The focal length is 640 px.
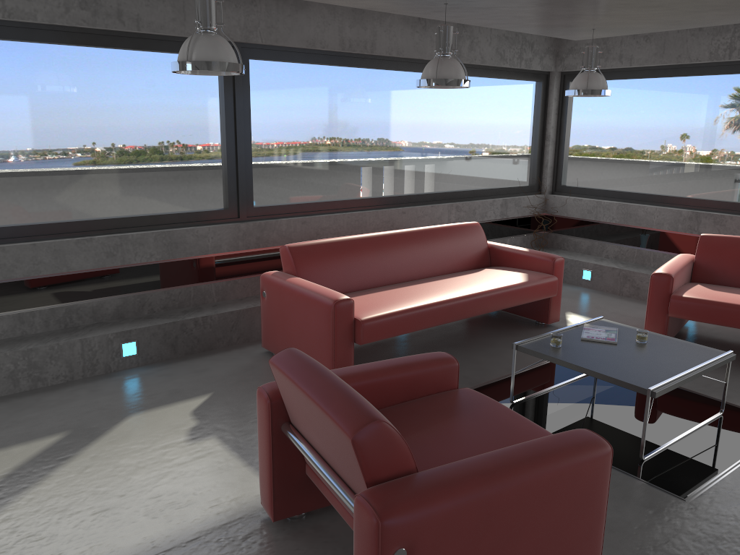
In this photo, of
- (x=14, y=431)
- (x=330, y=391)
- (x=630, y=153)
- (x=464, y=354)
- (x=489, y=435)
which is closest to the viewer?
(x=330, y=391)

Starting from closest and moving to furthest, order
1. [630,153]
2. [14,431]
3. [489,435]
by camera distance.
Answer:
[489,435]
[14,431]
[630,153]

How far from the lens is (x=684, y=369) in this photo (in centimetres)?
381

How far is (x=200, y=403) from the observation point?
4.25 metres

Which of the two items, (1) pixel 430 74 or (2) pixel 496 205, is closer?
(1) pixel 430 74

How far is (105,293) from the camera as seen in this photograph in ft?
16.2

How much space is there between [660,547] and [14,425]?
3639 millimetres

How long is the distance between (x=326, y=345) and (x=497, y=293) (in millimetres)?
1604

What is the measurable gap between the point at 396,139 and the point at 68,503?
466 centimetres

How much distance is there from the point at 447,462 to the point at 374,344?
113 inches

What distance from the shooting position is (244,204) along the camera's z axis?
5.62 metres

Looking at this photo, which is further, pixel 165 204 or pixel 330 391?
pixel 165 204

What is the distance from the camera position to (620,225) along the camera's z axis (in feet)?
24.3

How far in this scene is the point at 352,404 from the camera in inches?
86.8

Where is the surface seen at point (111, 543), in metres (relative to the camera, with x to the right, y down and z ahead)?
(-1.14, 1.18, 2.84)

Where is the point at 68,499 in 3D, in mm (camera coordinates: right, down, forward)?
(-1488, 1096, 3161)

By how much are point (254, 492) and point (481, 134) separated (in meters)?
5.33

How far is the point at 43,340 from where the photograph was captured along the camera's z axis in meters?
4.53

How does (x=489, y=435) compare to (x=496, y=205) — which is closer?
(x=489, y=435)

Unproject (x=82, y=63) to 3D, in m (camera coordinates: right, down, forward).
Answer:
(-2.10, -1.56, 4.67)

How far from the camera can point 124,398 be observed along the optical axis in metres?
4.32

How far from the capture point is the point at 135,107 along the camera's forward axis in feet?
16.3

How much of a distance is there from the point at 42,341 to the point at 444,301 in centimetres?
290
